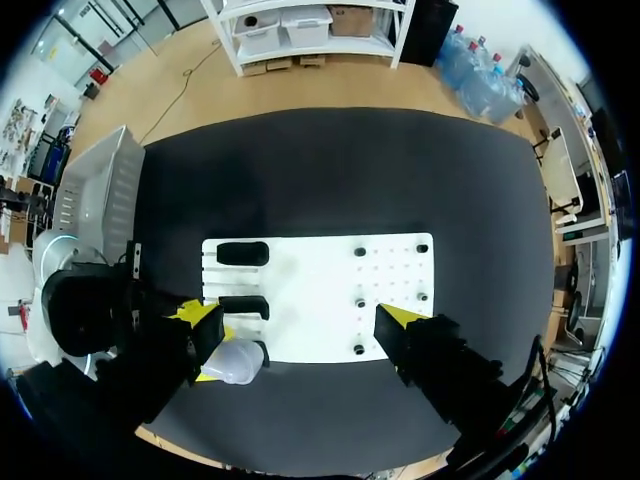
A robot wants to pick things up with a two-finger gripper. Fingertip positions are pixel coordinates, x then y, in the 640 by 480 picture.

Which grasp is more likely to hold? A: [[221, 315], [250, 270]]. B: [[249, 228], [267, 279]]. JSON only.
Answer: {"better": "B", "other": "finger_hits_object"}

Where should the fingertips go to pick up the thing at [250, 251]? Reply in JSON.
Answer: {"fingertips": [[247, 234], [247, 274]]}

